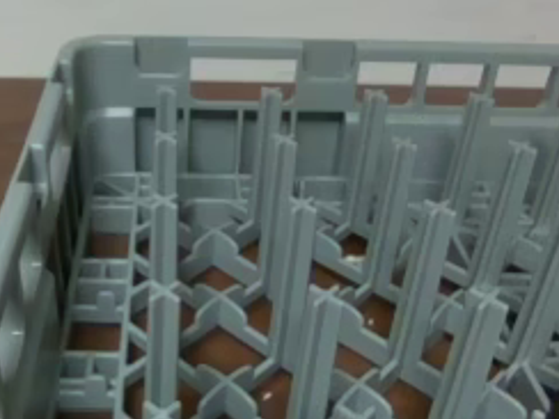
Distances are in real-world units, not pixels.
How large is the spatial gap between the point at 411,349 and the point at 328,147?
0.151m

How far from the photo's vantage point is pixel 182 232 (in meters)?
0.402

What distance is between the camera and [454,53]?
0.437m

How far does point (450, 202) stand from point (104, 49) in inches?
8.35

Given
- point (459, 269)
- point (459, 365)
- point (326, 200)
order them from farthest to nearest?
point (326, 200), point (459, 269), point (459, 365)

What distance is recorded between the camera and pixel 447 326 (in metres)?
0.357

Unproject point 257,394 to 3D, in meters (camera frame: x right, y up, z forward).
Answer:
(-0.010, -0.077, 0.315)

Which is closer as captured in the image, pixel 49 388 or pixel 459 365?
pixel 459 365

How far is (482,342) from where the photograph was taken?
257 mm

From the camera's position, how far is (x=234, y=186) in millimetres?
436

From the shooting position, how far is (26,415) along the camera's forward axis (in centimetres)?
24.7

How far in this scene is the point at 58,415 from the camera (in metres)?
0.297

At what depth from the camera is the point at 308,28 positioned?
1.957ft

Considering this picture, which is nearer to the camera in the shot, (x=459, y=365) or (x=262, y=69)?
(x=459, y=365)

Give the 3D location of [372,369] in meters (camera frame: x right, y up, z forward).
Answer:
(0.039, -0.071, 0.343)

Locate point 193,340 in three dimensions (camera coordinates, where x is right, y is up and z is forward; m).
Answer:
(-0.040, -0.059, 0.338)

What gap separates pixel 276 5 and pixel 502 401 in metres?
0.369

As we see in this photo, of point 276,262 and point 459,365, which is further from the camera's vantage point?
point 276,262

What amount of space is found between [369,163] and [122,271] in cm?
15.2

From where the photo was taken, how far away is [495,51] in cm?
43.8

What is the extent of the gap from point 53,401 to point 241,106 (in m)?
0.199

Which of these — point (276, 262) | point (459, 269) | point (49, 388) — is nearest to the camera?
point (49, 388)

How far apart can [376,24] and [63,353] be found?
1.295ft
